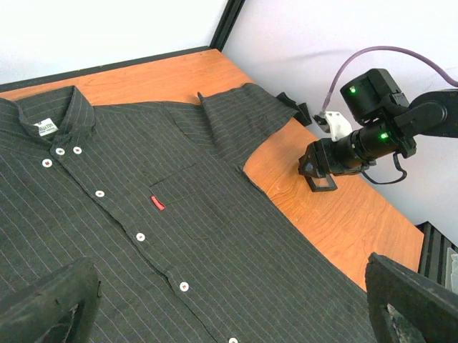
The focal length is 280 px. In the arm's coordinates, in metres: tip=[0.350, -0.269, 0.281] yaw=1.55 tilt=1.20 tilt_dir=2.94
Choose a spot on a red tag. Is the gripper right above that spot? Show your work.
Red tag: at (158, 204)
Going straight down, the gripper lands: below the image
Gap right in the image: about 0.002 m
Gap up in the image: about 0.198 m
Image right, in the arm's axes = (cos(yaw), sin(yaw)) = (cos(1.55), sin(1.55)) = (0.021, 1.000)
Image up, in the arm's axes = (-sin(yaw), cos(yaw)) = (-1.000, 0.021)
Move = gap right * image right + gap up * image up = 0.002 * (0.021, 1.000) + 0.198 * (-1.000, 0.021) = (-0.198, 0.006) m
New position = tip + move = (0.350, -0.269) + (-0.198, 0.006) = (0.152, -0.263) m
Length of the move = sqrt((-0.198)^2 + 0.006^2) = 0.198 m
Lined up (within 0.02 m)? 0.198 >= 0.02, so no
